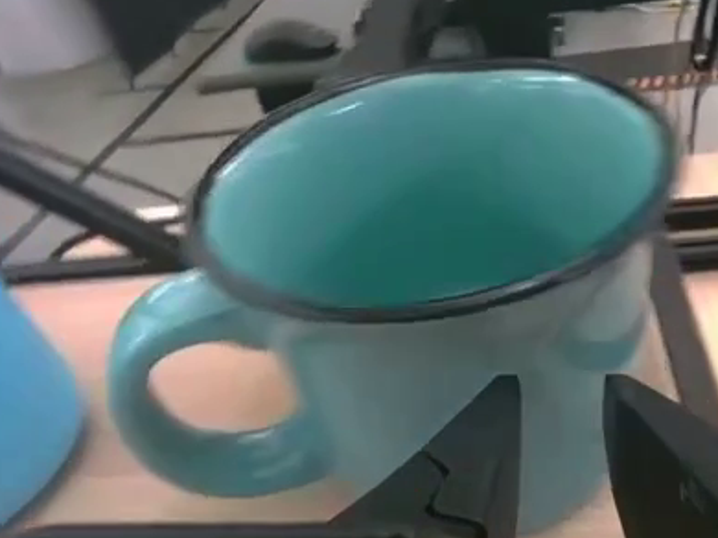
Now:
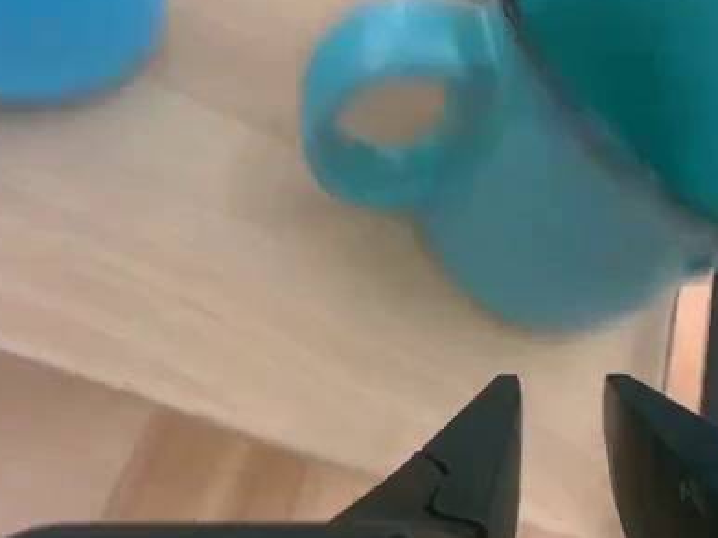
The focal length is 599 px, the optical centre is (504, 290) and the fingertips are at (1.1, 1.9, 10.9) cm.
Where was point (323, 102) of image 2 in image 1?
[123, 393]
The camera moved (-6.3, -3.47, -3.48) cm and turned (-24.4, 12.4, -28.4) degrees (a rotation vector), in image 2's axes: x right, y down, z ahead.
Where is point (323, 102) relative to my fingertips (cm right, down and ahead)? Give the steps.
In image 1: (123, 393)
Lens distortion: small
Corrected for the turn = (123, 393) rotated by (24.4, -12.4, 28.4) degrees = (-74, -161)
Shift in x = -74 − 323 = -397 px
Pixels from centre = -74 − 504 = -578 px
Depth = (focal length × move right − pixels from centre × move ahead) ÷ shift = (599 × (-6.3) − (-578) × (-3.48)) ÷ (-397) = (-3773.7 − 2011.44) ÷ (-397) = -5785.14 ÷ (-397) = 14.6 cm
Right of the camera = (x − centre x) × depth ÷ focal length = (323 − 504) × 14.6 ÷ 599 = -4.4 cm
Down from the camera = (y − centre y) × depth ÷ focal length = (102 − 290) × 14.6 ÷ 599 = -4.6 cm
Offset = (right, down, depth) − fingertips = (-4.4, -4.6, 14.6) − (1.1, 1.9, 10.9) = (-5.5, -6.5, 3.7) cm
Between the fingers? no
